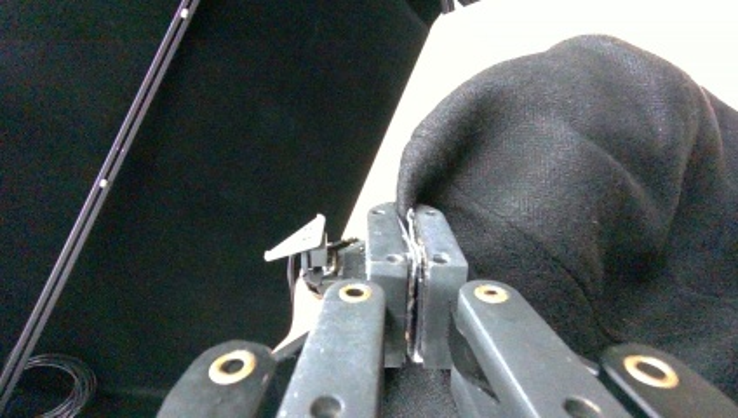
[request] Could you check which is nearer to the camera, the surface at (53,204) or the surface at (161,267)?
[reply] the surface at (53,204)
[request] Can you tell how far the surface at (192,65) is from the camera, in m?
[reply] 1.16 m
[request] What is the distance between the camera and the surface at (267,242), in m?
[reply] 1.40 m
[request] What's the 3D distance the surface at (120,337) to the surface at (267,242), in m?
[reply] 0.55 m
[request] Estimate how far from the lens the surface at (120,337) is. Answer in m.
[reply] 1.22 m
